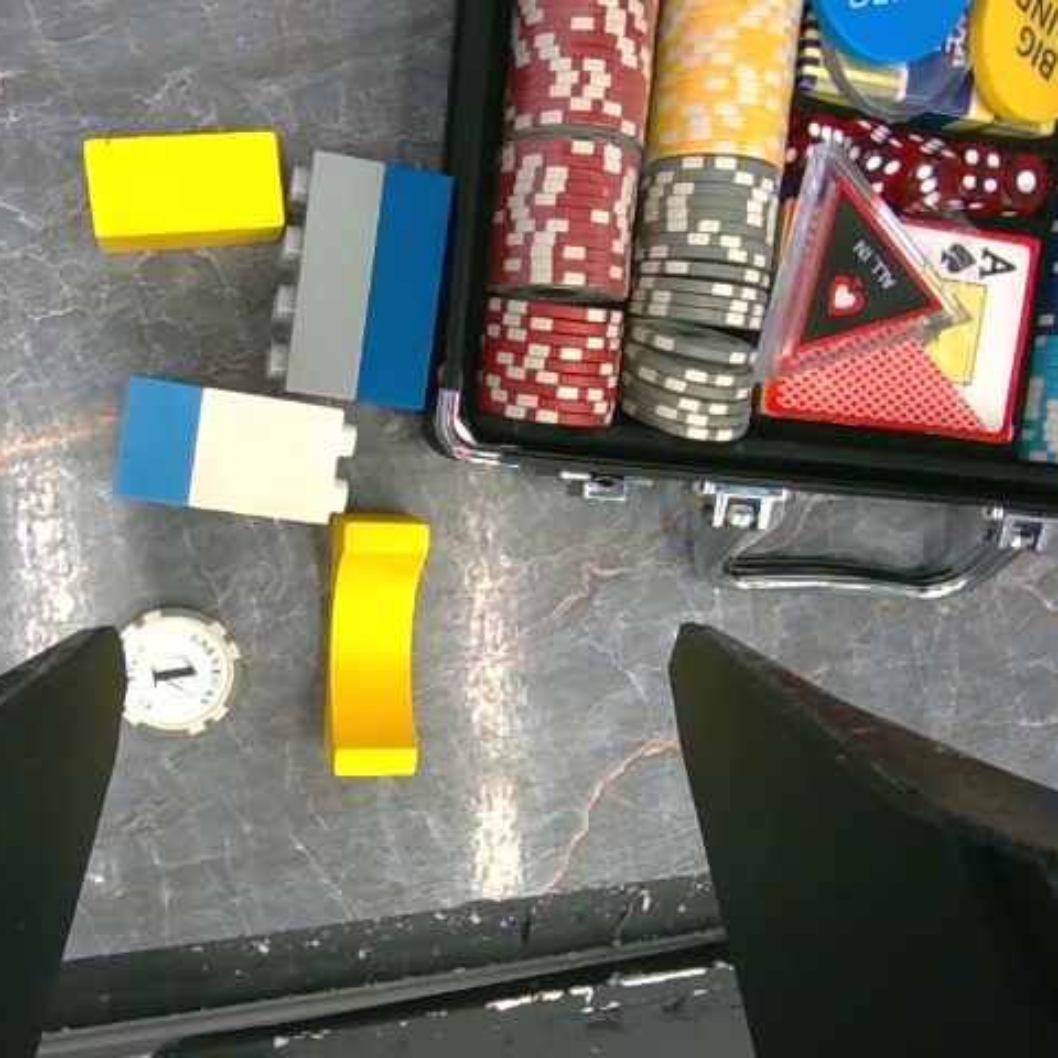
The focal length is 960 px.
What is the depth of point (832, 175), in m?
0.274
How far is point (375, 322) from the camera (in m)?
0.258
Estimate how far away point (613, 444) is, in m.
0.268
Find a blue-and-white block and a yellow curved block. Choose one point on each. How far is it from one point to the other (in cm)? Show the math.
Blue-and-white block: at (228, 450), depth ~ 25.3 cm
Yellow curved block: at (378, 541), depth ~ 27.3 cm
Gap in the image plane ~ 4.6 cm
Depth gap = 27.3 - 25.3 = 2.0 cm
Total distance = sqrt(gap in the image plane**2 + depth gap**2) = sqrt(4.6**2 + 2.0**2) = 5.0 cm
